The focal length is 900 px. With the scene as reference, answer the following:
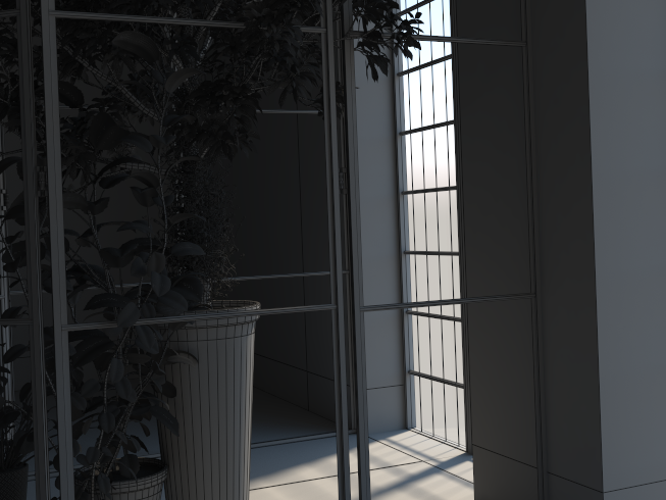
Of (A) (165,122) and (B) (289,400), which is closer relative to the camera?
(A) (165,122)

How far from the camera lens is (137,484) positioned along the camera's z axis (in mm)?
4083

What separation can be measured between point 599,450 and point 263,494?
2009mm

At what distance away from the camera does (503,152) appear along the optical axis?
4.29m

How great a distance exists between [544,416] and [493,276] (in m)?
0.73

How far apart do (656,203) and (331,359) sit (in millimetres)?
3374

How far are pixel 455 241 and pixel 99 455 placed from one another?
2.87m

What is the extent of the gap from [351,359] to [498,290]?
2.20 meters

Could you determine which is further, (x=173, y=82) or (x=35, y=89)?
(x=35, y=89)

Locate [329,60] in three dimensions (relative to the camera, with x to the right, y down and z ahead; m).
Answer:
(-0.01, -0.76, 3.64)

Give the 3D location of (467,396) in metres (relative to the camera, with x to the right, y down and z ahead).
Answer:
(0.85, 0.92, 5.68)

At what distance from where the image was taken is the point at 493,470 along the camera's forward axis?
4.50m

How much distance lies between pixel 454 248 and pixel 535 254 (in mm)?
1750

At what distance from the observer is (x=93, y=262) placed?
9011mm

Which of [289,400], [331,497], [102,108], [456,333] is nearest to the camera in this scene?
[102,108]

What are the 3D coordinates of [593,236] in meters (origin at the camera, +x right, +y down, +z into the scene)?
(1.08, -0.06, 3.73)

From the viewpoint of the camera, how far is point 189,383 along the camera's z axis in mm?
4201

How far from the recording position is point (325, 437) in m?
6.30

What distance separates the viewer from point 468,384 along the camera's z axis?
18.6ft

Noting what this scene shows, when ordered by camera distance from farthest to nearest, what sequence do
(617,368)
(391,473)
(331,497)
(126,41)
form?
(391,473), (331,497), (617,368), (126,41)

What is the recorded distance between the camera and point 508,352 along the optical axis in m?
4.33

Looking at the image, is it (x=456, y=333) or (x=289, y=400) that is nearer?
(x=456, y=333)

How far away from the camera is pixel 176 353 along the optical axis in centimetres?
396
